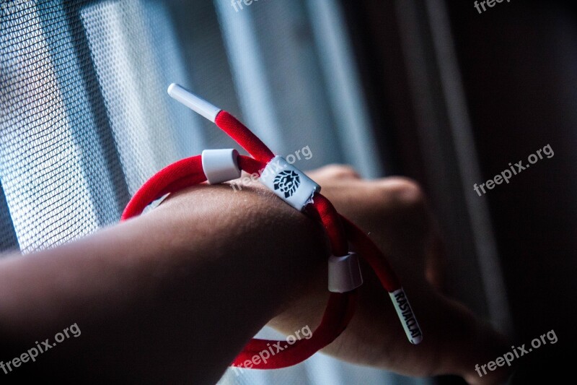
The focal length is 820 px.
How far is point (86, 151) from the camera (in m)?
0.260
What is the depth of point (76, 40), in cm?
26.1
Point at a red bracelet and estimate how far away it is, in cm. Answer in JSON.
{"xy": [300, 201], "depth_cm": 24.3}
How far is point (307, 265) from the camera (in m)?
0.243
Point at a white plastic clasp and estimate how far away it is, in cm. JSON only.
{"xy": [288, 183], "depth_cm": 24.3}
